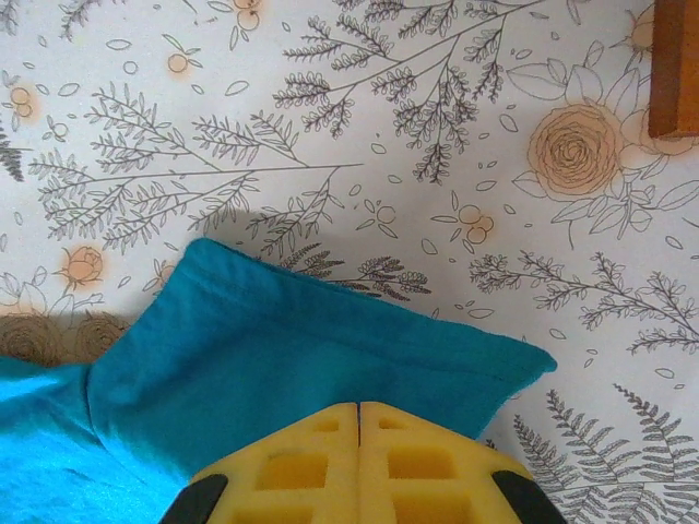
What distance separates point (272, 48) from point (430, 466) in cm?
17.9

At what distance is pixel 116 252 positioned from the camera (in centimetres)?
20.5

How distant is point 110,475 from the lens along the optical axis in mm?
195

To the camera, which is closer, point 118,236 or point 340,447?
point 340,447

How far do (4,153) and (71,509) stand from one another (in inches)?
6.96

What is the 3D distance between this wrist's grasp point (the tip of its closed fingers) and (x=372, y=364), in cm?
7.3

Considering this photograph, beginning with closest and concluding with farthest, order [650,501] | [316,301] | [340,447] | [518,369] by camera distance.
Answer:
[340,447] → [518,369] → [316,301] → [650,501]

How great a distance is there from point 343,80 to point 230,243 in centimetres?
9.0

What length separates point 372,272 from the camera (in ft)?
0.645

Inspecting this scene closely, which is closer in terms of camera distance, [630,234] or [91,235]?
[630,234]

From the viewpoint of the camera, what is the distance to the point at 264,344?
179mm

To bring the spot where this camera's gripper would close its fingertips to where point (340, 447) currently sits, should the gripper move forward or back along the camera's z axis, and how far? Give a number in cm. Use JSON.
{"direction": "back", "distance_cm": 2.2}

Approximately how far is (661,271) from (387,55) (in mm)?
153

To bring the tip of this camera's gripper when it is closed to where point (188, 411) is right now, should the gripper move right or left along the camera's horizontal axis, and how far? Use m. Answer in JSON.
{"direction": "left", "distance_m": 0.068}

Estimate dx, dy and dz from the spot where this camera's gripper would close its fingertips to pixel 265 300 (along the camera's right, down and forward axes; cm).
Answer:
(-3.8, -1.9, 9.0)

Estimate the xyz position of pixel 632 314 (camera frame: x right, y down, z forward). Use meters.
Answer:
(0.126, 0.024, 0.189)

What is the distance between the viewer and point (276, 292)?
0.183m

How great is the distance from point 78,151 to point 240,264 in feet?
0.323

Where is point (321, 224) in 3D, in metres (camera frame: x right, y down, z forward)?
(-0.014, -0.017, 0.195)

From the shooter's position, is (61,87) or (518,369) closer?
(518,369)

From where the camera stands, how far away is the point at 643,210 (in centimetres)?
18.3

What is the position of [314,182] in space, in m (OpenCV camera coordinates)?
(-0.018, -0.036, 0.193)

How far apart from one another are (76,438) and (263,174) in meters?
0.145

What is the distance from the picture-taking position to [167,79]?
7.55 inches

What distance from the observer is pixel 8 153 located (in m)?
0.203

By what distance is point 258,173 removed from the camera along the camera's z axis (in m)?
0.194

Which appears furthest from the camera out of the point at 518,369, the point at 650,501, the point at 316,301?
the point at 650,501
